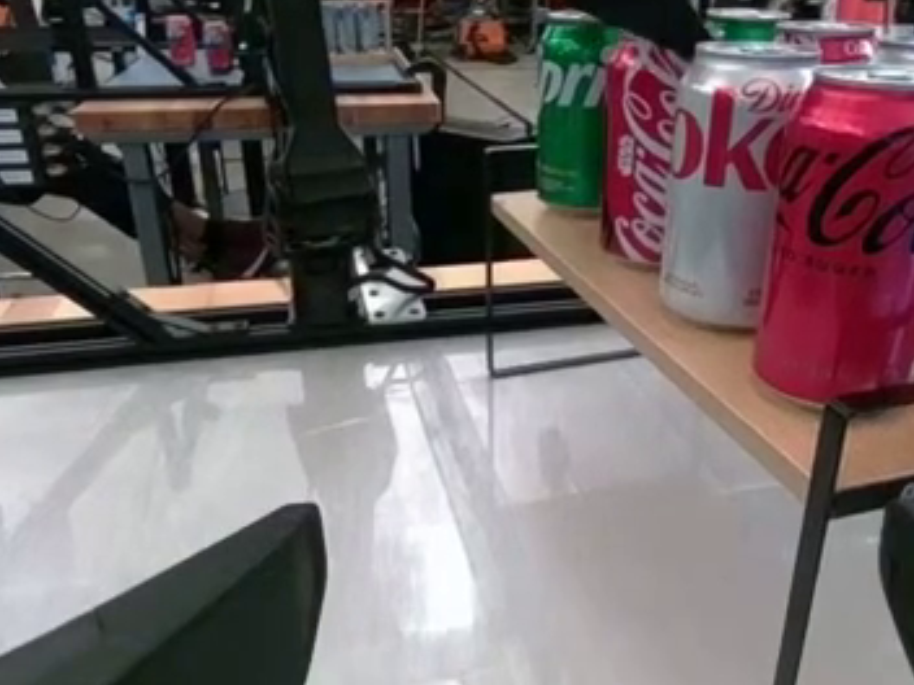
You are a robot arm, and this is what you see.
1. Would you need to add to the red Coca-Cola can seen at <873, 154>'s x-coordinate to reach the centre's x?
No.
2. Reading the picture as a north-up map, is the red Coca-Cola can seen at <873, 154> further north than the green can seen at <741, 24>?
No.
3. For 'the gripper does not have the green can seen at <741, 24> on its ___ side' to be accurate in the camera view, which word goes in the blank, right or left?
Left.
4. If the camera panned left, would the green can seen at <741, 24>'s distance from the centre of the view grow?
Yes.
